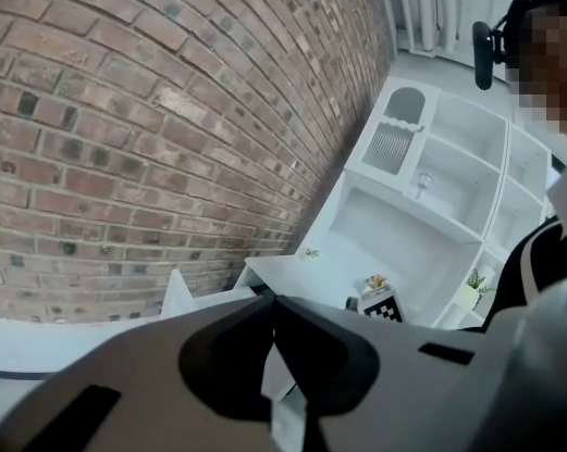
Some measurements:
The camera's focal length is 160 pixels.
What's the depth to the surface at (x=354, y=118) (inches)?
33.8in.
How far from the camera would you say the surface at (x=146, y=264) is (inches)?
15.8in.
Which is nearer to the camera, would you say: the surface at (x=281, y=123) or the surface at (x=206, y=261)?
The surface at (x=281, y=123).
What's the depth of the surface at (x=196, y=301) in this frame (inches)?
16.4in.
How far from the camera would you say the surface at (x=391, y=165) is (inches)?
26.1in.
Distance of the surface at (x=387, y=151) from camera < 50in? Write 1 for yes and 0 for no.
1
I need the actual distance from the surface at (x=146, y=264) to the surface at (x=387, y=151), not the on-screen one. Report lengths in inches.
41.9in.
